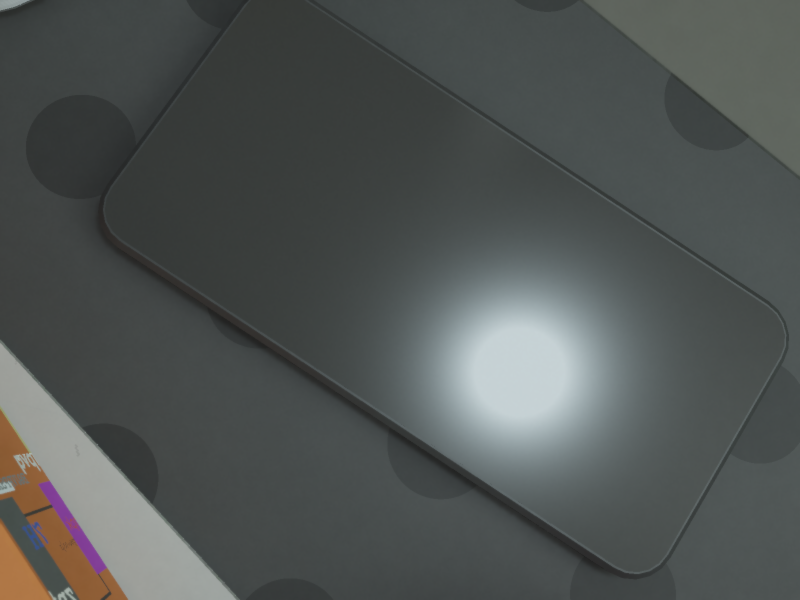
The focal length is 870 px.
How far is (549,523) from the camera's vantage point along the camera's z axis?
205 mm

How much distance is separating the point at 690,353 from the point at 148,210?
0.442 ft

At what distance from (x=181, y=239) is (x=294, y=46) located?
0.055 metres

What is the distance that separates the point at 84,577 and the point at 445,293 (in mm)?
101

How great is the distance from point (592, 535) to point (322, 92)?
12.4cm

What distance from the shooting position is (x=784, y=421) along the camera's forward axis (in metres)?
0.221

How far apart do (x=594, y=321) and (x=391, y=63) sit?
0.264 ft

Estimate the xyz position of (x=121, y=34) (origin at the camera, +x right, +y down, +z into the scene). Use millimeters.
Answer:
(-70, -67, 219)

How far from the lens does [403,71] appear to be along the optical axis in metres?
0.215

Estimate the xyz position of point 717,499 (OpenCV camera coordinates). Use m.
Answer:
(0.079, 0.050, 0.217)

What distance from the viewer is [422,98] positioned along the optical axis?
0.704 feet

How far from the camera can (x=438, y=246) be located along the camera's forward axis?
0.210m

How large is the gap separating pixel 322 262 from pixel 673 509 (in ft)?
0.335

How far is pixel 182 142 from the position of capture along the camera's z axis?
0.208 m

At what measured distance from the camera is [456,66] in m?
0.225

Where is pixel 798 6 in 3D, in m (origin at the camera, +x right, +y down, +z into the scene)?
(0.513, -0.378, 1.122)

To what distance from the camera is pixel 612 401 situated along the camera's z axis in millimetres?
209

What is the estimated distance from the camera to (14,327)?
20.8cm
